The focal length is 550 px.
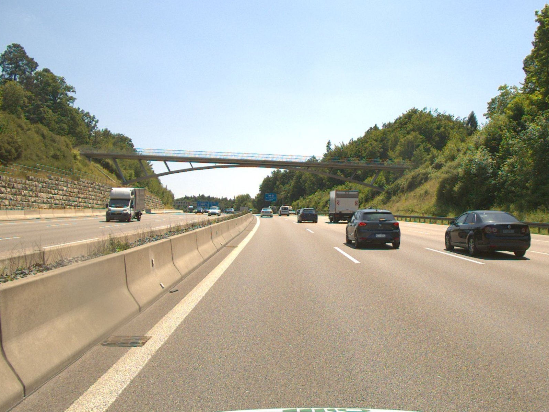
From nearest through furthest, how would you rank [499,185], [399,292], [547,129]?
[399,292] < [547,129] < [499,185]

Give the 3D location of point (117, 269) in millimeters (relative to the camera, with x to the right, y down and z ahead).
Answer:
(-2092, 811, 7490)

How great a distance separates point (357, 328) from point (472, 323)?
160 cm

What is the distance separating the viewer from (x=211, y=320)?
7426 mm

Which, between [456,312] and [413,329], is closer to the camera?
[413,329]

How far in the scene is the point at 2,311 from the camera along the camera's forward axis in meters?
4.50

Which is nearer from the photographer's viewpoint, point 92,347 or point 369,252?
point 92,347

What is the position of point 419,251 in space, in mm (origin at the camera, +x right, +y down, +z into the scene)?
(5065, 1521, 19172)

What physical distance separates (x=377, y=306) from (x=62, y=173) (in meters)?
79.0

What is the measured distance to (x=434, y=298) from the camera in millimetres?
9308

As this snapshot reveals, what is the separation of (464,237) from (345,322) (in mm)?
12354

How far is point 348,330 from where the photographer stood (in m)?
6.87

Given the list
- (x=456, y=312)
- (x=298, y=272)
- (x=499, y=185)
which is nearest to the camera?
(x=456, y=312)

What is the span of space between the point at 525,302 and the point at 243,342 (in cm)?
509

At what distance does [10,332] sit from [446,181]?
68070 mm

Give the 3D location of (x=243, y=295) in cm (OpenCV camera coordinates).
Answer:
(-53, 146, 955)

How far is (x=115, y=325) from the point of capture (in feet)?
21.9

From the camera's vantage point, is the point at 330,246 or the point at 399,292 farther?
the point at 330,246

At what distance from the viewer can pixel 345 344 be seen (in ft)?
20.3

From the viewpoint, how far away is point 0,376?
166 inches

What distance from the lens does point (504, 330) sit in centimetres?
696

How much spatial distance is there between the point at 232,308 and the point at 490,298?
4.39 metres

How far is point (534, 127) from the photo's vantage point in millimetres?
51420
